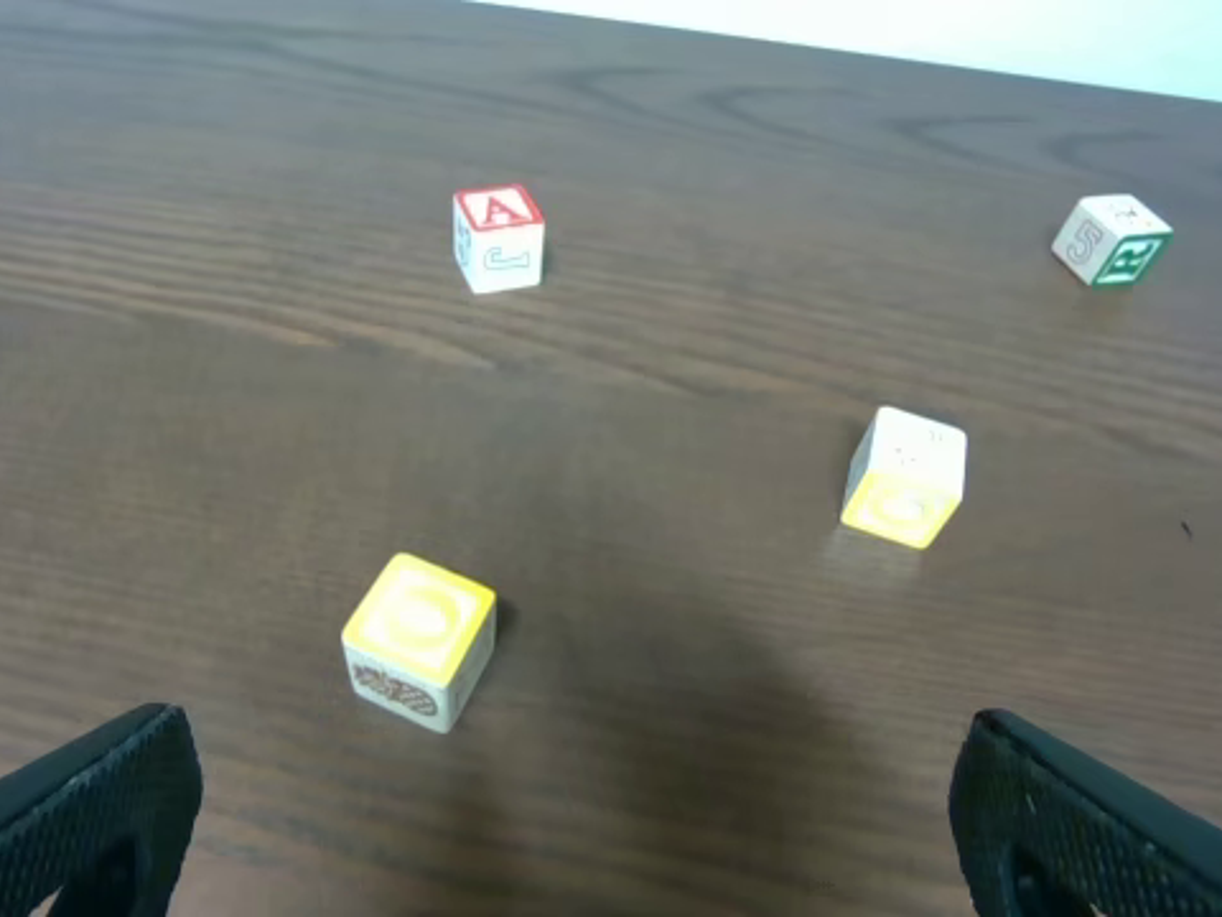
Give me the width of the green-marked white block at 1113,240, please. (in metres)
approx. 0.042 metres
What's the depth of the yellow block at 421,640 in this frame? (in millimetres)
approx. 204 millimetres
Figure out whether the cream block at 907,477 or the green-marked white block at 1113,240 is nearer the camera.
the cream block
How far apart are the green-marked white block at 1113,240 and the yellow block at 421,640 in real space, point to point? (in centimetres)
approx. 35.5 centimetres
